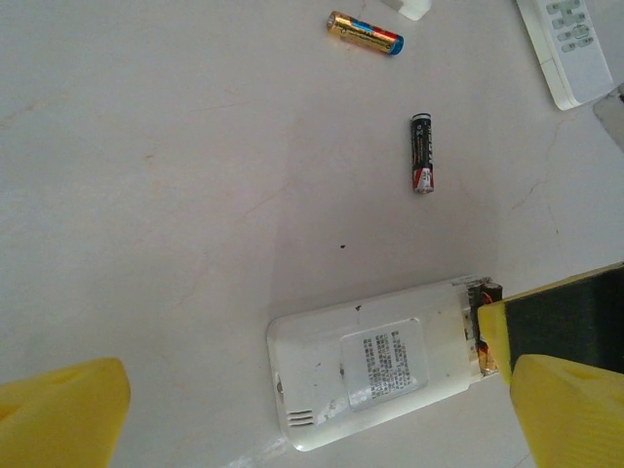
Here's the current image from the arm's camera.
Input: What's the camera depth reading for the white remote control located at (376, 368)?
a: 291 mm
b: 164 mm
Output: b
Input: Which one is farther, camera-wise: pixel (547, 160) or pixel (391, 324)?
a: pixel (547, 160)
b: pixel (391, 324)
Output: a
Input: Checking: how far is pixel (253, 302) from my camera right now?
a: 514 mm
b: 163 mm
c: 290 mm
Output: b
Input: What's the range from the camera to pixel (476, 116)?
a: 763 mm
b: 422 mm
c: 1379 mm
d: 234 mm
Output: d
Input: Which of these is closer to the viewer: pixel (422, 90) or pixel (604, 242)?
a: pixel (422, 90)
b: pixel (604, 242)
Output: a
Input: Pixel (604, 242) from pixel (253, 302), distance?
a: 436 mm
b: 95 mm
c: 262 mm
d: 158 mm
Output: c
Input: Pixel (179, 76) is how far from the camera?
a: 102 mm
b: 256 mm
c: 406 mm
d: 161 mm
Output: d
